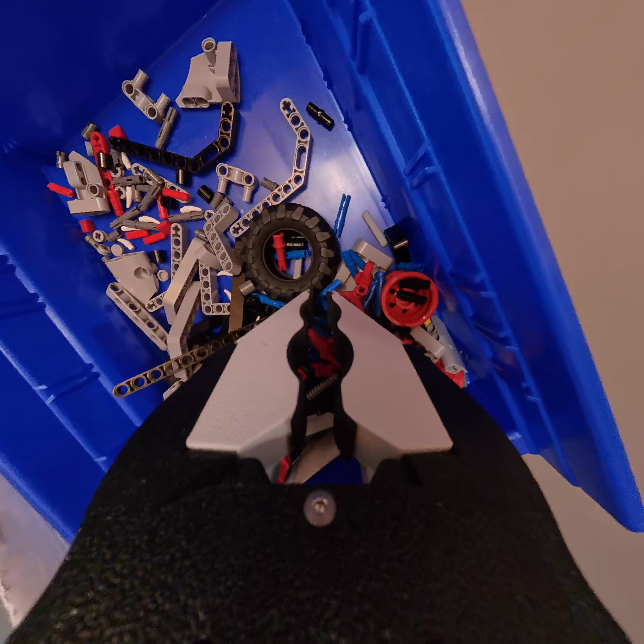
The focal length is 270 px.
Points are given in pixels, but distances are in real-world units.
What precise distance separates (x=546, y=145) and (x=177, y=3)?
20.1cm

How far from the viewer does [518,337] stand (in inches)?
3.70

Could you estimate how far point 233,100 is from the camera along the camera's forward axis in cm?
14.8

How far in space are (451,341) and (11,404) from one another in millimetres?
224

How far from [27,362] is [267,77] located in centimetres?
19.3

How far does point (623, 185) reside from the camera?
5.70 inches

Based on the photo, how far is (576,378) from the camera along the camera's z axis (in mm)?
77

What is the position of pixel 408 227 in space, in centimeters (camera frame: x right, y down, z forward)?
(4.4, -4.8, 13.9)

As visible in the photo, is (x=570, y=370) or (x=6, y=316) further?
(x=6, y=316)

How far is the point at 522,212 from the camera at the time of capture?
0.066 m

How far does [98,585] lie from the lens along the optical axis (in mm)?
41

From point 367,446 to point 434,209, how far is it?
0.293 feet

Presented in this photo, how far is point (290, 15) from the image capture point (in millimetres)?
139

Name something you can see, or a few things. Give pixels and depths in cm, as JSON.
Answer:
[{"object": "blue bin", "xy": [435, 146], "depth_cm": 8.2}, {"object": "black tyre", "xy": [291, 251], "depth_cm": 16.4}, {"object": "red wheel hub", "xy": [408, 298], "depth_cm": 14.9}]

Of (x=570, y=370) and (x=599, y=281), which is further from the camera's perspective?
(x=599, y=281)

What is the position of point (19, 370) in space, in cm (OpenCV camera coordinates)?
(-14.5, 2.3, 12.9)

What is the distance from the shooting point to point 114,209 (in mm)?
173
